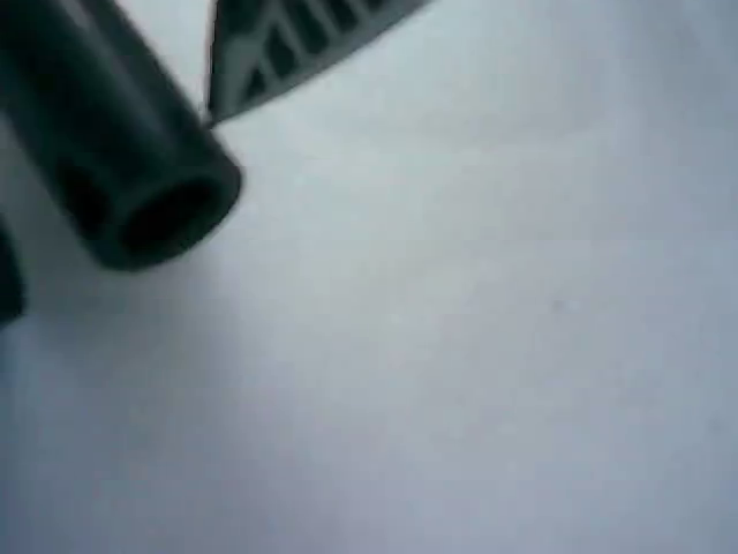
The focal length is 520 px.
How far is point [733, 254] from where the picture was taken (centimeters)?
Answer: It's roughly 15.6 centimeters from the lens.
How far back from the lens is point [730, 218] (centimeters)?
Answer: Estimated at 15.1 centimeters.
Estimate how far point [733, 254] lies from point [730, 218] in the physical scene. In centimeters, please.
Answer: Around 1.2 centimeters, point to point.
